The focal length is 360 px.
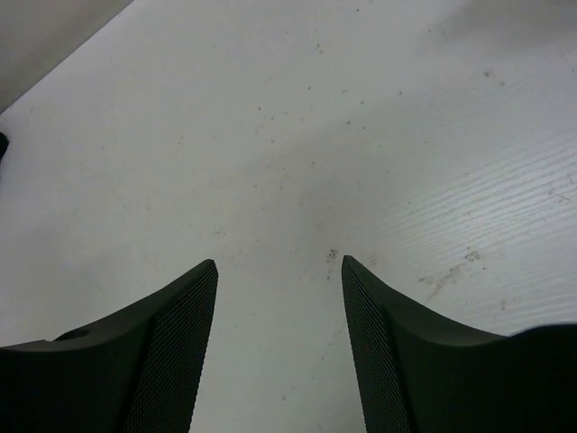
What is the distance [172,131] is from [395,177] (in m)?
0.25

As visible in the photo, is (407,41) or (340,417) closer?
(340,417)

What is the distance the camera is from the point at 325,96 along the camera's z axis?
307 millimetres

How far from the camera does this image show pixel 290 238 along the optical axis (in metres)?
0.30

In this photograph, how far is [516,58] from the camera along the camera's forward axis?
0.793 ft

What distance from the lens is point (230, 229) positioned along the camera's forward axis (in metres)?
0.33

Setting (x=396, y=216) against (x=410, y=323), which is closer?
(x=410, y=323)

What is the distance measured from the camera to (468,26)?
261mm

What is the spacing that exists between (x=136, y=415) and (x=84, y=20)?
0.63 metres

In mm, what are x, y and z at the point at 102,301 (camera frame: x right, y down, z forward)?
(-207, 91, 389)

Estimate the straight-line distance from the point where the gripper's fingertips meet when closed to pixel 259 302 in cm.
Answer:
15.8

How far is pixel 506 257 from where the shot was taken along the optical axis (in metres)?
0.22

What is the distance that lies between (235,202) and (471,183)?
0.643ft

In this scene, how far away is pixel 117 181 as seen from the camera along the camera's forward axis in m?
0.42

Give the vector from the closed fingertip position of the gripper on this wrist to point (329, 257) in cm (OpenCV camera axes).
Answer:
(3.6, 1.0, 12.8)

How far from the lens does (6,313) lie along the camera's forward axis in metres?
0.47

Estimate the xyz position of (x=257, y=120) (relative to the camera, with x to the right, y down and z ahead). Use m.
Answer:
(-0.031, -0.094, 0.337)

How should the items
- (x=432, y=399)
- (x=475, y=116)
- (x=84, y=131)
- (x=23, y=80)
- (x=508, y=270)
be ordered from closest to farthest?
(x=432, y=399) → (x=508, y=270) → (x=475, y=116) → (x=84, y=131) → (x=23, y=80)

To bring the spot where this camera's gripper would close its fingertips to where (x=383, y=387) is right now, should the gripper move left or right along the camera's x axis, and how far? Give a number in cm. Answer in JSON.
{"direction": "right", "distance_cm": 2.7}

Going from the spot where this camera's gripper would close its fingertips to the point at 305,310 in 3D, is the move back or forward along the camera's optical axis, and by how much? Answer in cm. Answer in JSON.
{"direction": "forward", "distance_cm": 12.8}

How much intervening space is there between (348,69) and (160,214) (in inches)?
9.25

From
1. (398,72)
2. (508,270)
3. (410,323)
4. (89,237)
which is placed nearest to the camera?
(410,323)

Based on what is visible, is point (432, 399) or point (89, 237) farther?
point (89, 237)

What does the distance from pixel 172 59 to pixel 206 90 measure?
0.262ft

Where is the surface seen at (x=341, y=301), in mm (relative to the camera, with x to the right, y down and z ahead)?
(38, 61, 266)

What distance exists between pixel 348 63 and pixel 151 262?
27.0 centimetres

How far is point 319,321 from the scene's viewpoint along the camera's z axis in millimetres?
270
